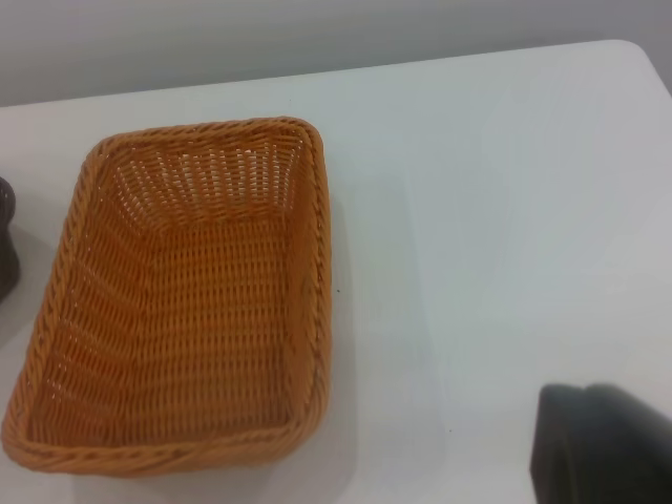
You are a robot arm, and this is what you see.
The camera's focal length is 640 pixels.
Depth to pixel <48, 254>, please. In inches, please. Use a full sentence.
The distance from the camera to pixel <48, 254> is 23.7 in.
